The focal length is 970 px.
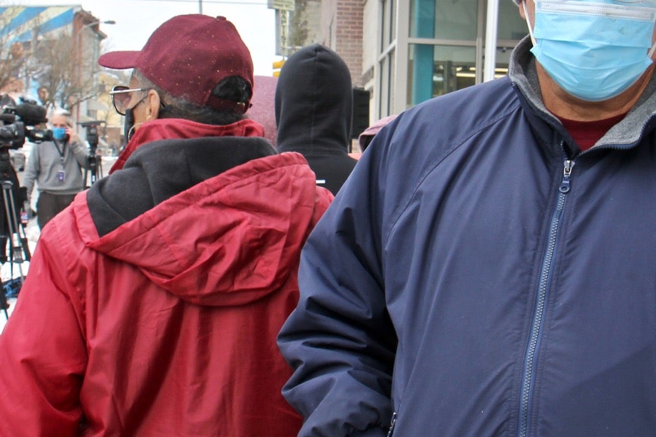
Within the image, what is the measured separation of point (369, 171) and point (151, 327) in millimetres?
548

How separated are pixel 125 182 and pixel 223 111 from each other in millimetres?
329

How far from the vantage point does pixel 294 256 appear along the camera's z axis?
82.0 inches

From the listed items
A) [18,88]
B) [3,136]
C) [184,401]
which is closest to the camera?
[184,401]

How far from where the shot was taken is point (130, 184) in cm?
207

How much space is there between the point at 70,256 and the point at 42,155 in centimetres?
804

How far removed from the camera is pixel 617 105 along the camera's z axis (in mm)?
1818

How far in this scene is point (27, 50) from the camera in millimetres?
57238

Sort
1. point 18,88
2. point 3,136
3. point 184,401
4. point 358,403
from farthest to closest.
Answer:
1. point 18,88
2. point 3,136
3. point 184,401
4. point 358,403

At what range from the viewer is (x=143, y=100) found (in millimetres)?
2443

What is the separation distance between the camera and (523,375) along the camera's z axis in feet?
5.09

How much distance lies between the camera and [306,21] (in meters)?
33.3

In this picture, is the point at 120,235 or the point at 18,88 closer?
the point at 120,235

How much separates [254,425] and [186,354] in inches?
8.0

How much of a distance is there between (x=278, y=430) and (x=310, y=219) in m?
0.45

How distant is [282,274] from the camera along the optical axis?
2.06m

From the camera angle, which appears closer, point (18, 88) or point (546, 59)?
point (546, 59)

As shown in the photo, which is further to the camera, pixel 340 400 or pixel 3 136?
pixel 3 136

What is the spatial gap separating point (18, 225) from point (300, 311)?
27.3 feet

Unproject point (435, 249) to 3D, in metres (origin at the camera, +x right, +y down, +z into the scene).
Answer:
(0.19, 0.05, 1.70)

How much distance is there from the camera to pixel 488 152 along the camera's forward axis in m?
1.75

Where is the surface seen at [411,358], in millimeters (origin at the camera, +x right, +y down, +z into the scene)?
(145, 238, 1685)

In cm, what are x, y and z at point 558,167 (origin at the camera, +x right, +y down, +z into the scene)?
(41, -9, 170)
